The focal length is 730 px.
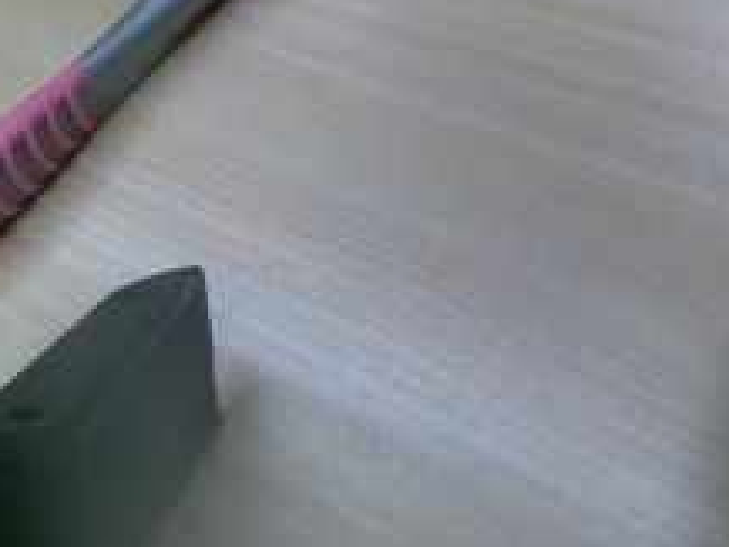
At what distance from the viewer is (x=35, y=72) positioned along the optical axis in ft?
0.461

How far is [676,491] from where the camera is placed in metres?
0.094

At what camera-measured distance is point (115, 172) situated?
128mm

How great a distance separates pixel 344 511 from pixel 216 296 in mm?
39

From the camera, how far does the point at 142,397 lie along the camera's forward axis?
74mm

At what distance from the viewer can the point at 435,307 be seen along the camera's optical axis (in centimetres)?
11.0

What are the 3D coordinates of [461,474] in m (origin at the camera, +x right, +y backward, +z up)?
(0.013, -0.098, -0.027)

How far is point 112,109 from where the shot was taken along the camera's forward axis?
135mm

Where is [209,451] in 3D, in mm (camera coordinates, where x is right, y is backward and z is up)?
(-21, -103, -25)

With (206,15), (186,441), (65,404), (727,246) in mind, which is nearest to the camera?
(65,404)

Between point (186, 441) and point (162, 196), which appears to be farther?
point (162, 196)

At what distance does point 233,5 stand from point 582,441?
0.105 m

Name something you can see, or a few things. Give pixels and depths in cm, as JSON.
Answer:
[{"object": "toothbrush handle", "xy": [38, 139], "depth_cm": 12.6}]

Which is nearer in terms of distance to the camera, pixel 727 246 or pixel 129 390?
pixel 129 390

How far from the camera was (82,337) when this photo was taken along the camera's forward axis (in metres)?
0.076

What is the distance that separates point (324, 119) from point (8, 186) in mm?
52

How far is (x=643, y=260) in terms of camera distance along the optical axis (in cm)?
11.0

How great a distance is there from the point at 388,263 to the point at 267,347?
2.2 cm
